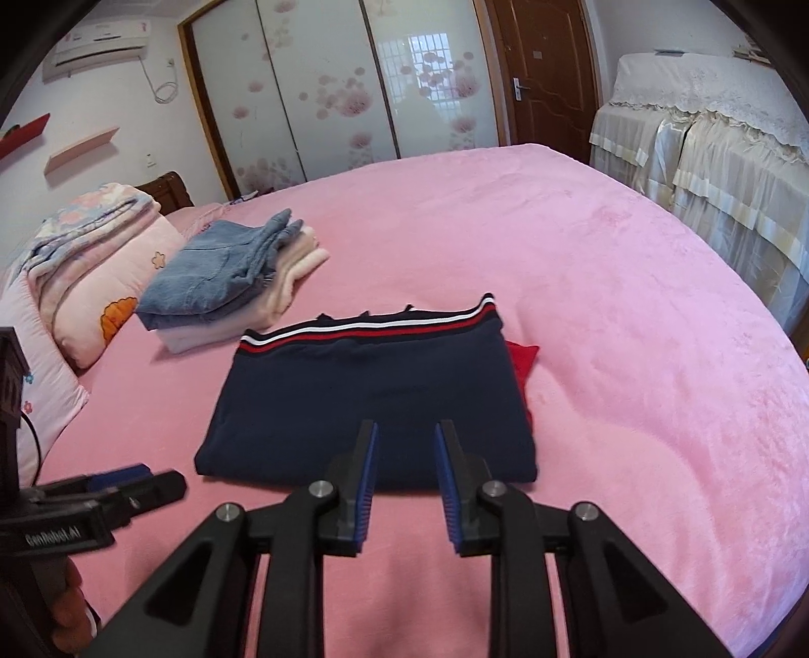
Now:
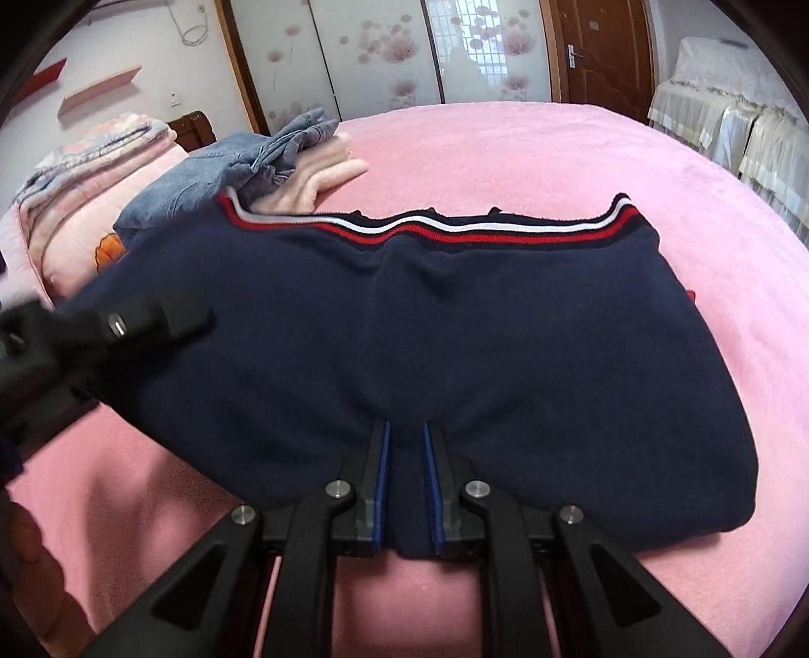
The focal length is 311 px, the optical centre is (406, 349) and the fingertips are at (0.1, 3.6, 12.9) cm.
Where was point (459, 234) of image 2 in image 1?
[383, 329]
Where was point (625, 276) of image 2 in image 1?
[480, 351]
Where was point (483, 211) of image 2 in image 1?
[401, 308]
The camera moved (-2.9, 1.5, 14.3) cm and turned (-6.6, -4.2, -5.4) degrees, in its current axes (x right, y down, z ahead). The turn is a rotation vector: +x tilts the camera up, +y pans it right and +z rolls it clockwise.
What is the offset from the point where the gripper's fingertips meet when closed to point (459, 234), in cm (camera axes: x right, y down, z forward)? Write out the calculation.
Match in image 1: (383, 329)
Lens distortion: too large to triangulate
Estimated depth ≈ 17.7 cm
Right of the camera ≈ 3.2 cm
Down from the camera ≈ -7.0 cm
From the fingertips = (right, down, depth) - fingertips = (3.2, -7.0, 17.7) - (0.1, 3.6, 12.9) = (3.1, -10.6, 4.8) cm
Would the fingertips close on that exact spot? no
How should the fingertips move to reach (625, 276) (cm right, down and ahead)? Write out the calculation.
Match in image 1: (480, 351)
Lens distortion: too large to triangulate
Estimated depth ≈ 12.4 cm
Right of the camera ≈ 11.0 cm
Down from the camera ≈ -3.7 cm
From the fingertips = (right, down, depth) - fingertips = (11.0, -3.7, 12.4) - (0.1, 3.6, 12.9) = (10.9, -7.3, -0.5) cm
Would the fingertips close on that exact spot? no
